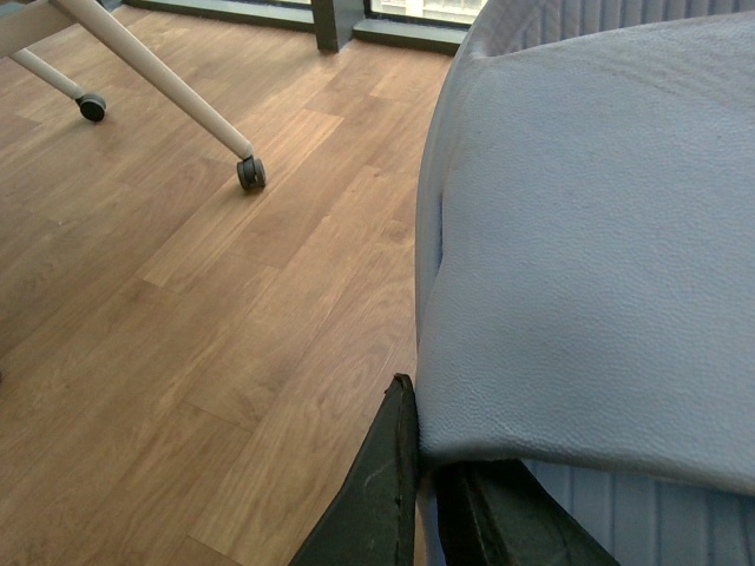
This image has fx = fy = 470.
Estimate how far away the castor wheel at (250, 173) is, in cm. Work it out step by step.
Actual size: about 5.3 cm
Endpoints: (248, 159), (254, 189)
Size in pixels = sqrt((254 - 248)^2 + (189 - 159)^2) = 31 px
Distance from the camera = focal length * actual size / size in pixels = 470 * 5.3 / 31 = 80.4 cm
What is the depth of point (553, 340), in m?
0.068
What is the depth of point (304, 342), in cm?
63.6
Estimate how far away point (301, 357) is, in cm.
62.0
